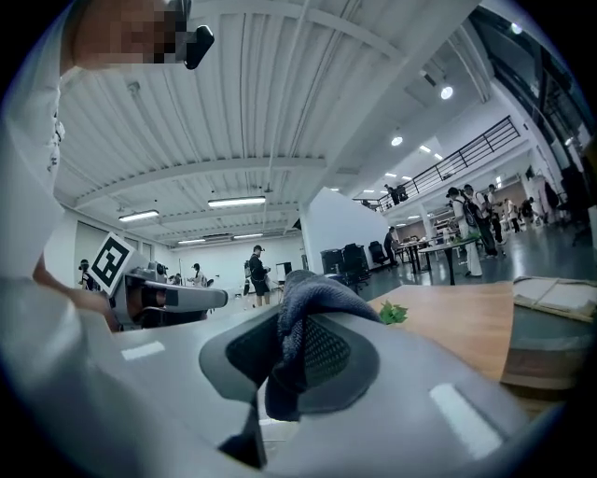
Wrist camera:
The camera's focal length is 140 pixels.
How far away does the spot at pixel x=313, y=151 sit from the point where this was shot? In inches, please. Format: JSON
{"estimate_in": 87.9}
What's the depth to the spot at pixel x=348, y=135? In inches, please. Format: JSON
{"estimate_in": 66.0}
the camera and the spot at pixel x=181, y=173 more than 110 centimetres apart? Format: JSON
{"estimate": true}
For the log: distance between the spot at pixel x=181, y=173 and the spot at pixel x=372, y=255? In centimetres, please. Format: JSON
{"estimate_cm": 587.4}
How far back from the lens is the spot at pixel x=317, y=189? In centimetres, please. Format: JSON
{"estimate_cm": 317.4}
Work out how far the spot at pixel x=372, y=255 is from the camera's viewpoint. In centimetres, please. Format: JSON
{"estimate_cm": 489.0}
